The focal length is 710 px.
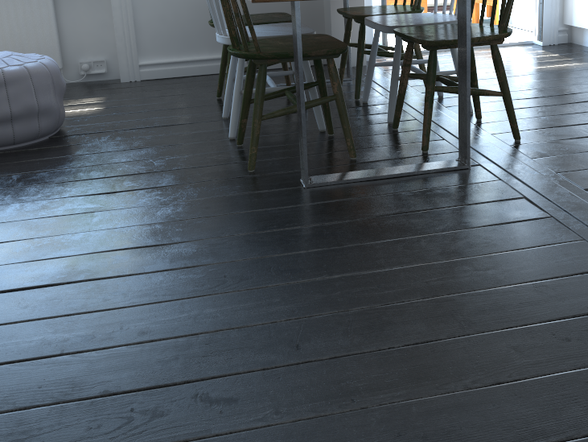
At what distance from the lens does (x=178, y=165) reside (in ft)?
9.18

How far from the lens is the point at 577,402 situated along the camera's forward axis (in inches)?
52.6

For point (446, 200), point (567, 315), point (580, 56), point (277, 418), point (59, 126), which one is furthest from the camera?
point (580, 56)

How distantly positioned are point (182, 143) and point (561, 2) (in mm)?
3165

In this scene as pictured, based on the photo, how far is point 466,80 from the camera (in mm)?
2423

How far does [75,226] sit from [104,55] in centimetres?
253

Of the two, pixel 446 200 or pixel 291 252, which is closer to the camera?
pixel 291 252

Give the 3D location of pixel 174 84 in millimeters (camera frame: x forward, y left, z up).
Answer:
(4300, 735, 829)

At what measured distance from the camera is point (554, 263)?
1833mm

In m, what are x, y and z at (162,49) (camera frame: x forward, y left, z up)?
(4.45, 0.84, 1.09)

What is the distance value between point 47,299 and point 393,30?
69.9 inches

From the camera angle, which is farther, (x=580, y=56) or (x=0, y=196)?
(x=580, y=56)

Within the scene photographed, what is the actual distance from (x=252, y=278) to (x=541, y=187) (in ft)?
3.47

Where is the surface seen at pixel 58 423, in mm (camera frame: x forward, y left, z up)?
(1393, 433, -368)

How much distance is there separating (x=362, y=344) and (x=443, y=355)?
173 mm

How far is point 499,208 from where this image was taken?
219 cm

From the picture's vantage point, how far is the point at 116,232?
2.22 metres

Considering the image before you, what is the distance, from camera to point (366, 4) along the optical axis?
4.53 m

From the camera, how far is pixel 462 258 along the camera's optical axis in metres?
1.89

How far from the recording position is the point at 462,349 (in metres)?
1.52

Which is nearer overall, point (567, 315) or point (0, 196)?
point (567, 315)

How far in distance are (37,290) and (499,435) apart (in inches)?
47.4

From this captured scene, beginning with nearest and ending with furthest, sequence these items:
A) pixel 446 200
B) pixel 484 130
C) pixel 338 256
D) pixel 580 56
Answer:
pixel 338 256
pixel 446 200
pixel 484 130
pixel 580 56
